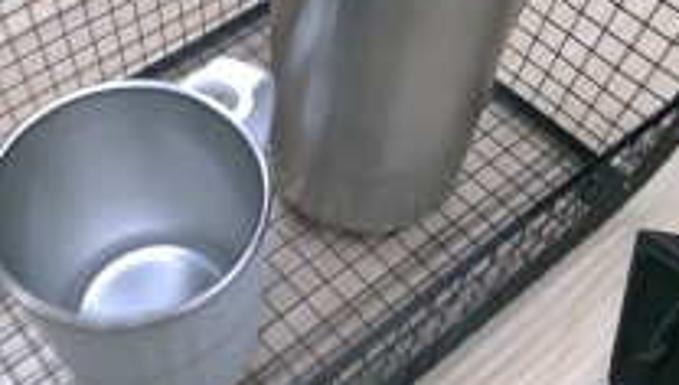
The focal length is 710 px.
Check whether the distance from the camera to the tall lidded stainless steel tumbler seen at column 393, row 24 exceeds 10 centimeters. Yes
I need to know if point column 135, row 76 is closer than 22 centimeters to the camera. No
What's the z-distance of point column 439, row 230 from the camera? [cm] ~33.6 centimeters
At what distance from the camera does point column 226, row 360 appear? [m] ~0.240 meters
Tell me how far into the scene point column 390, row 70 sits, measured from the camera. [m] ~0.242 meters
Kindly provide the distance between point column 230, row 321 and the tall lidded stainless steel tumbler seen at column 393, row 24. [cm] ~10.5 centimeters
